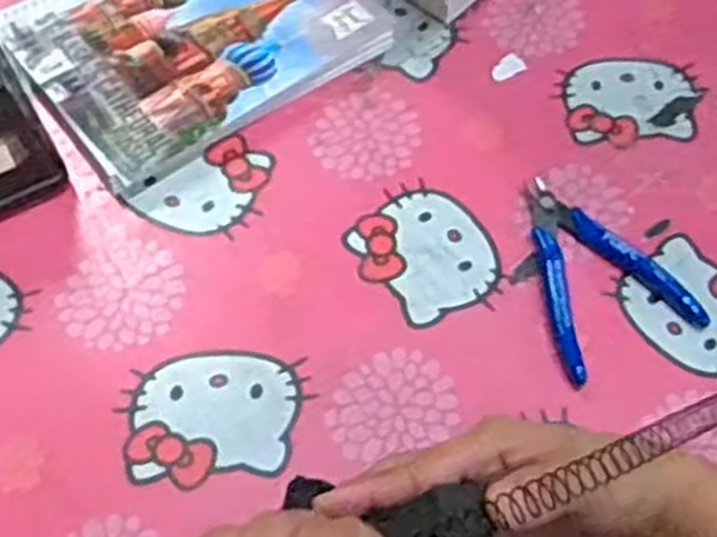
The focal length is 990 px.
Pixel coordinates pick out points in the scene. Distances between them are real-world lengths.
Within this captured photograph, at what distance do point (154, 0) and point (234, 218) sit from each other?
0.162 meters

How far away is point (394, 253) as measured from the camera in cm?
55.3

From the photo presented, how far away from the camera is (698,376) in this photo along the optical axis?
52.1 centimetres

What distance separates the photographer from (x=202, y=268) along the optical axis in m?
0.546

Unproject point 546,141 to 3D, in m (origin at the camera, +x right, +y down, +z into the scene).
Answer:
(0.115, -0.078, 0.598)

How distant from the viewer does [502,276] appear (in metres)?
0.549

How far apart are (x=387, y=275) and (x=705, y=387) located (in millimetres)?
179

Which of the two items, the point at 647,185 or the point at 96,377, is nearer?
the point at 96,377

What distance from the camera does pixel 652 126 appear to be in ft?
1.981

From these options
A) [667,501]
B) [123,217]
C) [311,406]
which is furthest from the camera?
[123,217]

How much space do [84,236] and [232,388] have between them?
12.5cm

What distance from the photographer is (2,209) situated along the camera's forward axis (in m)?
0.559

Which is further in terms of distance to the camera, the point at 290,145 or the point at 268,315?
the point at 290,145

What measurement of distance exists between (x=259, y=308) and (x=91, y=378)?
0.304 feet

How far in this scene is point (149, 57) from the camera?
596 mm

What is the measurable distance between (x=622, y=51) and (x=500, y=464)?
1.149 feet

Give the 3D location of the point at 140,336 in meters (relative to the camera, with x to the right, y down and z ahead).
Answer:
(-0.115, 0.035, 0.525)

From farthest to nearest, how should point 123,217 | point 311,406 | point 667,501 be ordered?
1. point 123,217
2. point 311,406
3. point 667,501

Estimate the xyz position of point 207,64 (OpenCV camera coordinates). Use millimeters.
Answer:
(-91, -123, 592)

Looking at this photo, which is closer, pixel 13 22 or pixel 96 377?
pixel 96 377

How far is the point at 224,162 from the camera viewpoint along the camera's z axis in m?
0.579

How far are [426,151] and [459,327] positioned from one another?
119 millimetres

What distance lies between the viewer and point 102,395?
0.508m
